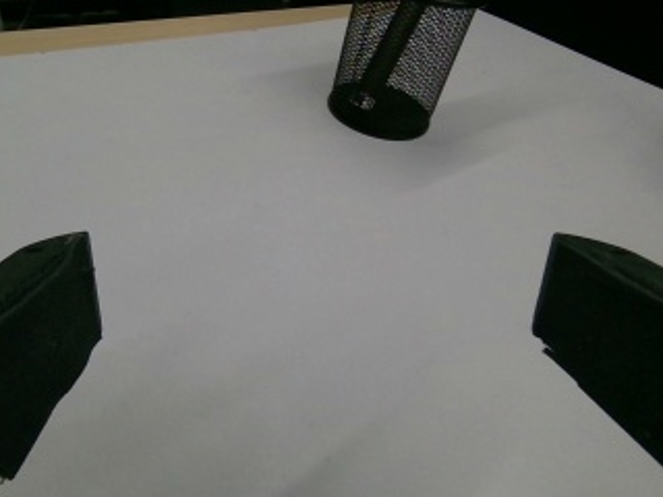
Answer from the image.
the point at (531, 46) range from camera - 23.3 in
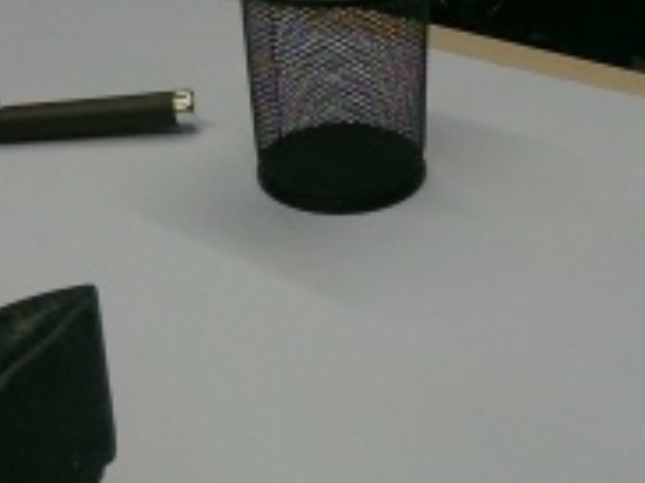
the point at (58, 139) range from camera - 16.7 in
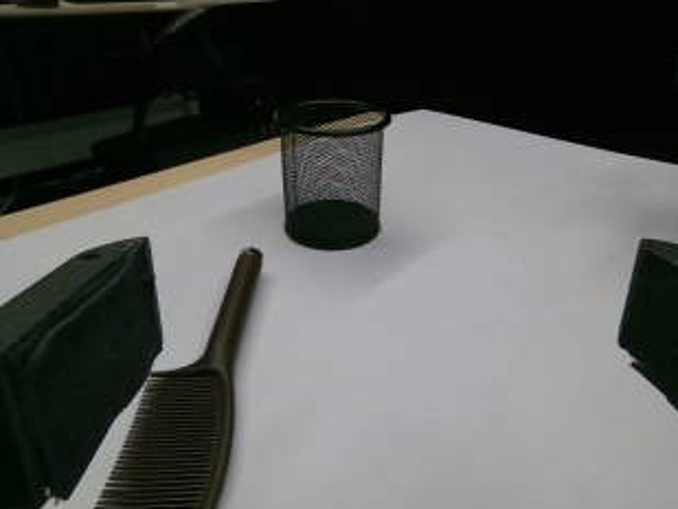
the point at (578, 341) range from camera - 11.6 in
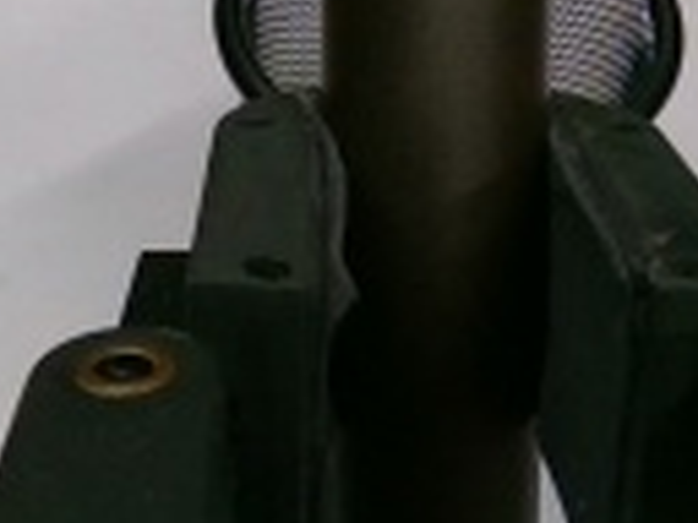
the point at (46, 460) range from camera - 2.6 in
